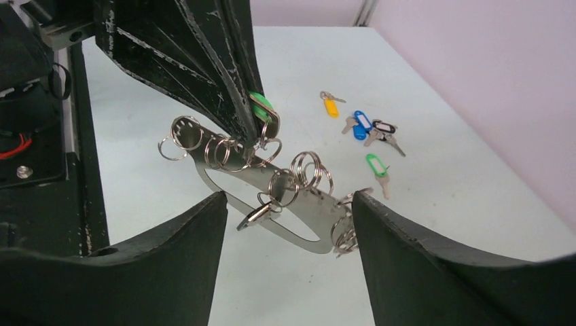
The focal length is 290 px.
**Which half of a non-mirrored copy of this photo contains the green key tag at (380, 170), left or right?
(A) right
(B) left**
A

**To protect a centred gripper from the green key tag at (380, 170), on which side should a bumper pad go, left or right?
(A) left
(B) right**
B

